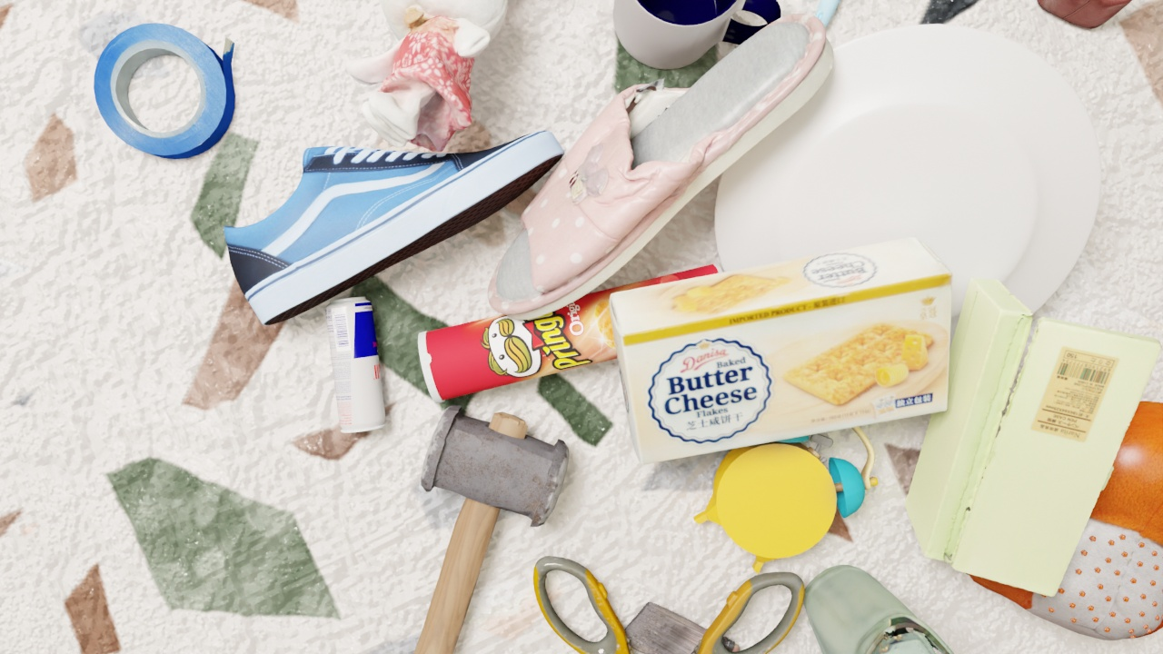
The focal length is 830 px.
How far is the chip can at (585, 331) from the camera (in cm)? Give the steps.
Opposite edges: (417, 343), (716, 272)
True span parallel to the image plane ~ 21.6 cm
Span in the image = sqrt((716 - 417)**2 + (343 - 272)**2) = 307 px
Depth = focal length * true span / span in the image = 830 * 21.6 / 307 = 58.4 cm
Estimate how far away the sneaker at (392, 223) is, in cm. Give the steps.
Opposite edges: (242, 291), (553, 133)
True span parallel to the image plane ~ 23.7 cm
Span in the image = sqrt((553 - 242)**2 + (291 - 133)**2) = 349 px
Depth = focal length * true span / span in the image = 830 * 23.7 / 349 = 56.4 cm
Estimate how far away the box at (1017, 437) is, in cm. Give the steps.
Opposite edges: (1063, 323), (969, 575)
True span parallel to the image plane ~ 17.4 cm
Span in the image = sqrt((1063 - 969)**2 + (575 - 323)**2) = 269 px
Depth = focal length * true span / span in the image = 830 * 17.4 / 269 = 53.7 cm
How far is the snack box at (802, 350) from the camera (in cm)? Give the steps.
Opposite edges: (621, 380), (951, 320)
True span parallel to the image plane ~ 21.9 cm
Span in the image = sqrt((951 - 621)**2 + (380 - 320)**2) = 335 px
Depth = focal length * true span / span in the image = 830 * 21.9 / 335 = 54.3 cm
